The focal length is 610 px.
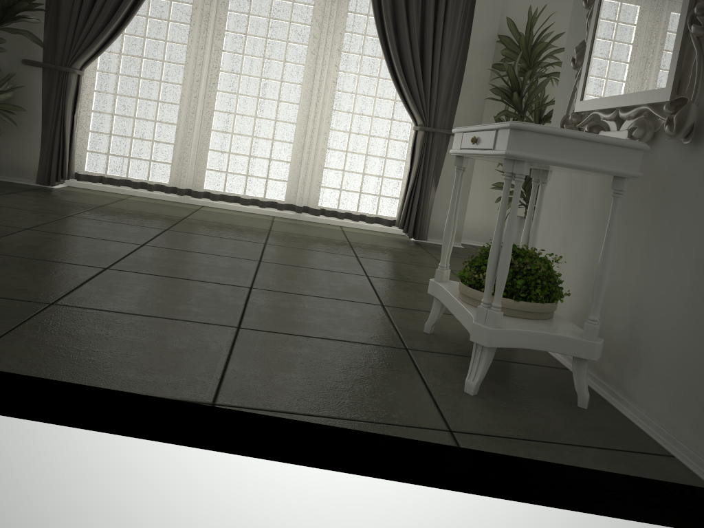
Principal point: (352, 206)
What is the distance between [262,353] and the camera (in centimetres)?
186

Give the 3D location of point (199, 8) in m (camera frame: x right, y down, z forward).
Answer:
(-1.21, -1.57, 4.80)

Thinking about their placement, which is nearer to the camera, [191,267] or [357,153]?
[191,267]

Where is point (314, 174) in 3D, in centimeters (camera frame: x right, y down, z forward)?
(-31, -26, 504)

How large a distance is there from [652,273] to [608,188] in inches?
16.8

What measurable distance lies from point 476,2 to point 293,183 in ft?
7.01

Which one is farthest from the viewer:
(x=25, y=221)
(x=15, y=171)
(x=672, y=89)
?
(x=15, y=171)

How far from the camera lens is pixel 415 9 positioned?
4724 millimetres

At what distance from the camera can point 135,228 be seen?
11.9ft

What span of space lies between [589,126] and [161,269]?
1.88 meters

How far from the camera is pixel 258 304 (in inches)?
94.4

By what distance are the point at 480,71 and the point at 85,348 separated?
13.7 feet

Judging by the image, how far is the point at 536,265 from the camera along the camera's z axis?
1960 mm

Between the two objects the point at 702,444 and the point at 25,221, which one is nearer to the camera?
the point at 702,444

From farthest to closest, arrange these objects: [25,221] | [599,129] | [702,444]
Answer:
[25,221] → [599,129] → [702,444]

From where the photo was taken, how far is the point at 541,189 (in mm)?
2341

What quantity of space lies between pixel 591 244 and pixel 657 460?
2.81ft

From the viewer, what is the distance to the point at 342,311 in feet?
8.18

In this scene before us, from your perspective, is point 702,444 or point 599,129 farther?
point 599,129

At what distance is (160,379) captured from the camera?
5.08 ft

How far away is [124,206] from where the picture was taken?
4478 mm

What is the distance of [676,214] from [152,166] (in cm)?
399

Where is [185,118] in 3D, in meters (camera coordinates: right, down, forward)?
(-1.34, -0.71, 4.89)
